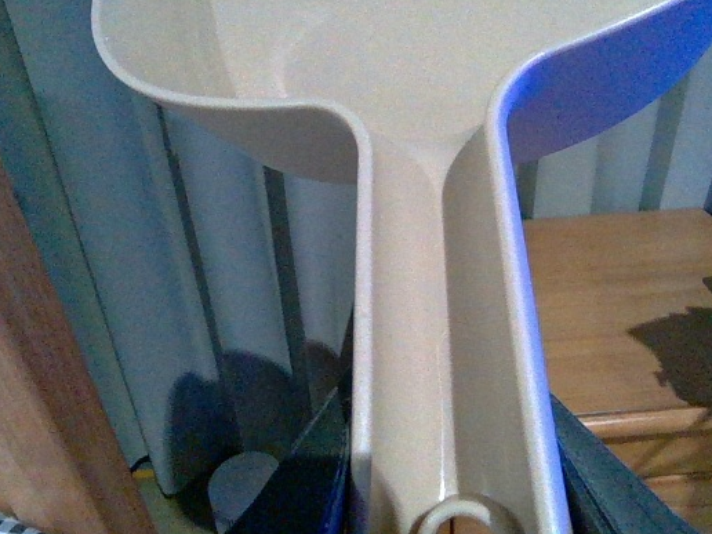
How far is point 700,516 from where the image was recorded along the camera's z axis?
54.2 cm

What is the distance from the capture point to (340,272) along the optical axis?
815 millimetres

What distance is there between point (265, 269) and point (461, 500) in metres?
0.77

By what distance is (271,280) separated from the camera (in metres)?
0.85

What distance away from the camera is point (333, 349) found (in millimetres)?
874

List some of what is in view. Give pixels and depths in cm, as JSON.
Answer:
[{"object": "dustpan", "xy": [417, 278], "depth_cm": 10.7}]

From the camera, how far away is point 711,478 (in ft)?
1.67

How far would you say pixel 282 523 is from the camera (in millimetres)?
65

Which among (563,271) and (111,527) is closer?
(111,527)

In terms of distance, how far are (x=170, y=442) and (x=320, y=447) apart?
39.08 inches

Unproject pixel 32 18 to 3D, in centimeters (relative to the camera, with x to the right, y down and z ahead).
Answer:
(-37.3, -28.6, 65.3)

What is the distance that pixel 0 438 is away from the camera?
395 millimetres

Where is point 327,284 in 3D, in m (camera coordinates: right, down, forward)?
(-0.041, 0.027, 0.821)

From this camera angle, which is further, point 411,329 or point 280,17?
point 280,17

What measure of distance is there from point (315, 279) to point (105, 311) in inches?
12.65

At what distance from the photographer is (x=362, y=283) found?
88 millimetres

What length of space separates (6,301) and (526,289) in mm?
365

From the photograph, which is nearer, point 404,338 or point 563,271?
point 404,338
